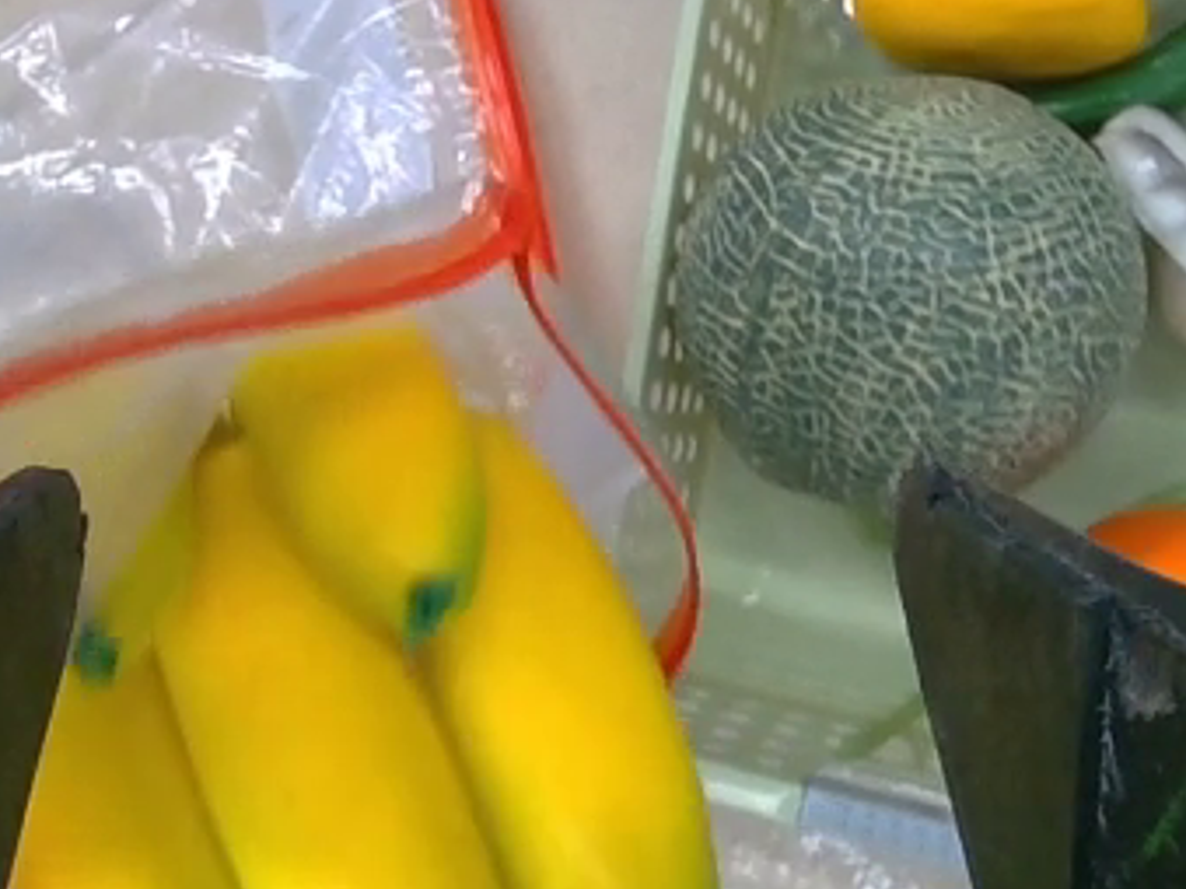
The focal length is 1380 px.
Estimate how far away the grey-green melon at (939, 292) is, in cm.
33.5
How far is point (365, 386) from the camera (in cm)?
20.4
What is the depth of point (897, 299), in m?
0.316
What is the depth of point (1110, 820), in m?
0.098
